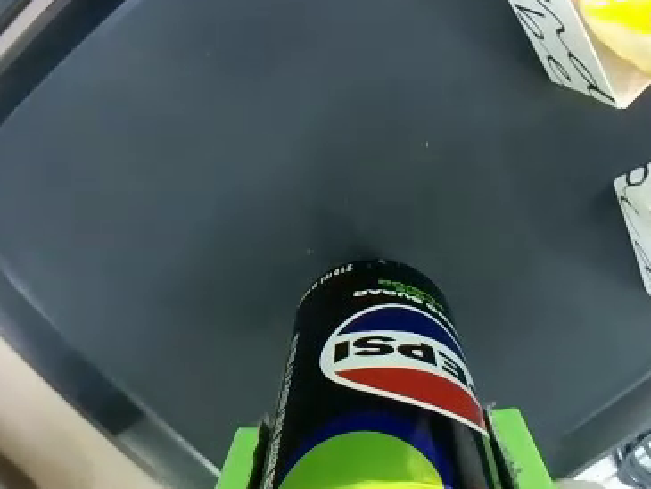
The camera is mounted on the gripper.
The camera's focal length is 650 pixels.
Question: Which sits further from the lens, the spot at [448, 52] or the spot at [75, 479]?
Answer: the spot at [75, 479]

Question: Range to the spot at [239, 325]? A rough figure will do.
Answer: 22 cm

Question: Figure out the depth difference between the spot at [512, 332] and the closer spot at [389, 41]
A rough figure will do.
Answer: 4 cm

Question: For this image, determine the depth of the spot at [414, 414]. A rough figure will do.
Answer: 12 cm

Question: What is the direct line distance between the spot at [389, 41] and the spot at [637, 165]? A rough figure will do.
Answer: 9 cm

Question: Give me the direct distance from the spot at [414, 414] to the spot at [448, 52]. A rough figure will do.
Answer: 11 cm

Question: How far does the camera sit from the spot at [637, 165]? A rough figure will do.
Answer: 20 cm

